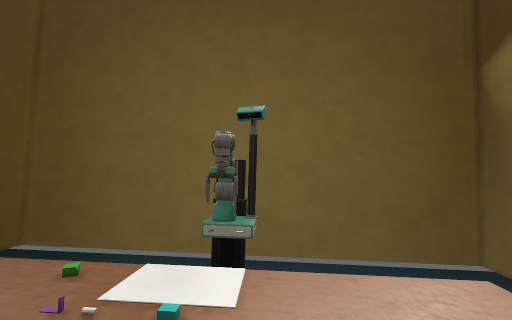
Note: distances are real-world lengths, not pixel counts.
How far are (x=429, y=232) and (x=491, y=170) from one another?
1.155m

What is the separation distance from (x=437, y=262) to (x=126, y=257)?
14.262 feet

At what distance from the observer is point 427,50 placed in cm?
386.4

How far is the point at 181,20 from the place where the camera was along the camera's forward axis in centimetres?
410.8

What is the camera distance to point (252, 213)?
1658 millimetres

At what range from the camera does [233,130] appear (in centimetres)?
394.9

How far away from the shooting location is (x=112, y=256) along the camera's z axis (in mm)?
3602

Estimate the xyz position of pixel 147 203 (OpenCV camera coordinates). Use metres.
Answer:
(-1.650, 0.662, 3.950)

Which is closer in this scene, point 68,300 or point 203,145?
point 68,300

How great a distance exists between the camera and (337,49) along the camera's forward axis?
3.940 meters

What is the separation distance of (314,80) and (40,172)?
14.740 ft

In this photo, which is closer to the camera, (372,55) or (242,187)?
(242,187)

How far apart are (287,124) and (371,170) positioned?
1.400 m

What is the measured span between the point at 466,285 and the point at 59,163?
4.971 m

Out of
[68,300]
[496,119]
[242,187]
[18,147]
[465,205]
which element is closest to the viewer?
[68,300]

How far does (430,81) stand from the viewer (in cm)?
383.2

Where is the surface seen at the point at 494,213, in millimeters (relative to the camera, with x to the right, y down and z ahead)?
(3162, 709, 3444)

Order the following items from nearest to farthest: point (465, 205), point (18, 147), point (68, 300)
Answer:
1. point (68, 300)
2. point (465, 205)
3. point (18, 147)

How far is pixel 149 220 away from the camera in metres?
3.932

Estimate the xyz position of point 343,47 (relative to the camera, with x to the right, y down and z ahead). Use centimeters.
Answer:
(132.6, -170.5, 393.7)

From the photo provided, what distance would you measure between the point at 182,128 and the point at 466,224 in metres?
4.353

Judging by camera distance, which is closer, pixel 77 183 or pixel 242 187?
pixel 242 187

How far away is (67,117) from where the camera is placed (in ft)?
13.484
